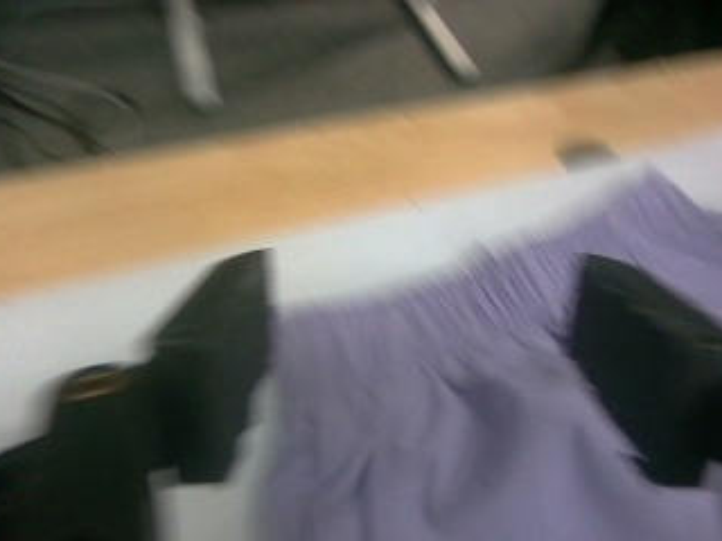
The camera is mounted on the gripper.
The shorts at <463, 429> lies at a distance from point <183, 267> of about 145 millimetres.
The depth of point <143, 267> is 230 millimetres.
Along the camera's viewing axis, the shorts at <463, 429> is 197 millimetres out.
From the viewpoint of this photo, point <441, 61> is 1456 millimetres away.
